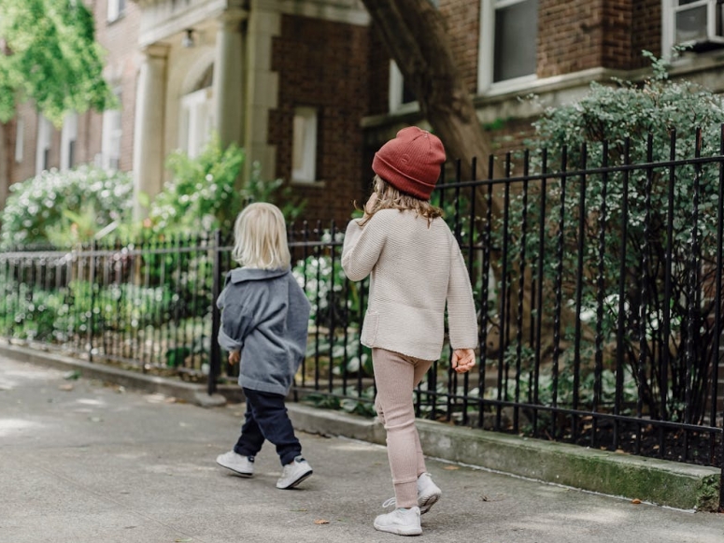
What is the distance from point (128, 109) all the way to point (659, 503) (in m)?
17.2

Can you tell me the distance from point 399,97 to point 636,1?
4644 millimetres

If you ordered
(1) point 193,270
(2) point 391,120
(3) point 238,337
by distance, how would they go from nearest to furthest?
(3) point 238,337, (1) point 193,270, (2) point 391,120

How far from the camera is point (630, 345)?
6.28m

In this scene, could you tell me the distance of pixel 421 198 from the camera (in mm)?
4582

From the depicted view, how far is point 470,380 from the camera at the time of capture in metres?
8.82

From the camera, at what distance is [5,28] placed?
1666 cm

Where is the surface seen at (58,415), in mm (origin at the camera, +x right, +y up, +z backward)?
(-2246, -1064, -7798)

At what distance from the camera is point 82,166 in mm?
19830

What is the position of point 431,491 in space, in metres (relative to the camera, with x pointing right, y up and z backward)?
(0.30, -0.94, -4.53)

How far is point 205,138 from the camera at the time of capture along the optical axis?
17095 mm

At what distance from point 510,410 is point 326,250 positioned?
24.8ft

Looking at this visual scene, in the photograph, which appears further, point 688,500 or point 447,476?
point 447,476

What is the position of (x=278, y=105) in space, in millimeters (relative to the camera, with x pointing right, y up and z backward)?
(-1192, 2383, -15110)

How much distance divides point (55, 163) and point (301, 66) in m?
10.6

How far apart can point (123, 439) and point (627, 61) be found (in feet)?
22.4

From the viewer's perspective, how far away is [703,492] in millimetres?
4847

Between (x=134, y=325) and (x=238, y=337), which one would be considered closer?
(x=238, y=337)

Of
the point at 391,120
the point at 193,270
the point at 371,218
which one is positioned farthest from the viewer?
the point at 391,120

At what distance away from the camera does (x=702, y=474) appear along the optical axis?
4.88 meters

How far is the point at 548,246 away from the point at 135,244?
16.8 feet

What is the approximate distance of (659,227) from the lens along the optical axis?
6038mm

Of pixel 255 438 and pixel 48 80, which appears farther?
pixel 48 80
